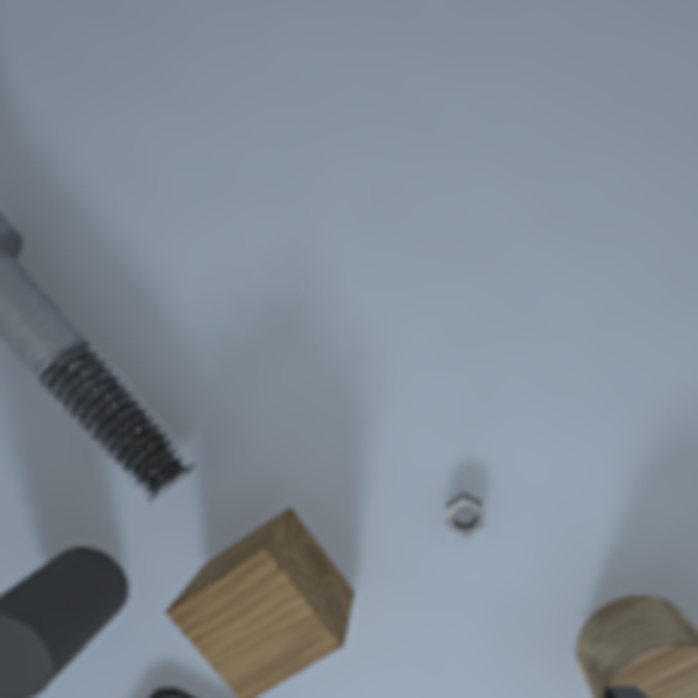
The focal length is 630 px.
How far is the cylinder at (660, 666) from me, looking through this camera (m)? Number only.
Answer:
0.172
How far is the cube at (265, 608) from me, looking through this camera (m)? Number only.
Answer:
0.181
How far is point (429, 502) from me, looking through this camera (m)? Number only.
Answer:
0.215
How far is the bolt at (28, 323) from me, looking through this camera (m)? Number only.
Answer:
0.201
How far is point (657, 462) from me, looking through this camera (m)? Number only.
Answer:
0.206
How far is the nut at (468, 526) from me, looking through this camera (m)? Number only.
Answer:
0.210
